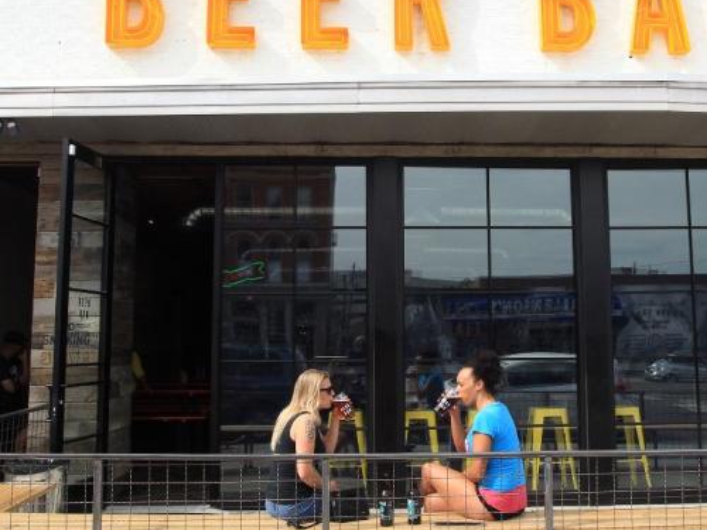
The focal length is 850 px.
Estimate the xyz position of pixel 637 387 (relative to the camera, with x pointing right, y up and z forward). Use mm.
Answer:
(2710, -1174, 7929)

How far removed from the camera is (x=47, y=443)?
25.9 ft

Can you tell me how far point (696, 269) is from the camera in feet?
26.4

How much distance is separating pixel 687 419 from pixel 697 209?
6.69 feet

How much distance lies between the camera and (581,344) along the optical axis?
25.9 ft

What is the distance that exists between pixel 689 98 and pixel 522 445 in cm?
349

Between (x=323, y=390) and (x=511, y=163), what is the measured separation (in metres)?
3.50

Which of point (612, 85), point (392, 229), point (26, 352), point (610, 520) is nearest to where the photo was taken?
point (610, 520)

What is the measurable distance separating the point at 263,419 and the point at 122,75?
3.37 meters

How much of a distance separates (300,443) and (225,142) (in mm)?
3612

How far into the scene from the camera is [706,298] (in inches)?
315

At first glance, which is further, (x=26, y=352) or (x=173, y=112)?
(x=26, y=352)

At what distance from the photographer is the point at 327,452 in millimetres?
5493

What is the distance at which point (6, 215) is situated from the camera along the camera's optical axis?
11.7m

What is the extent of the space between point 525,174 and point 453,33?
1.53m

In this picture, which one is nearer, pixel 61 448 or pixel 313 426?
pixel 313 426

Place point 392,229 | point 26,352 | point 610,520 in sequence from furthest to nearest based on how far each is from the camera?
point 26,352 > point 392,229 > point 610,520

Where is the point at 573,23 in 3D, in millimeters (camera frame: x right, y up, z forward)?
(2016, 2214, 7590)

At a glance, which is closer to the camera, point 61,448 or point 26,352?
point 61,448

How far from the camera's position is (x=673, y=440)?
26.0ft

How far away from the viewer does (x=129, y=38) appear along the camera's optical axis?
7.66m

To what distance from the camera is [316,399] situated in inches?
221

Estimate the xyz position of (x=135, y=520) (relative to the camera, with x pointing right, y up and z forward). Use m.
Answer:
(-1.32, -1.56, 5.31)
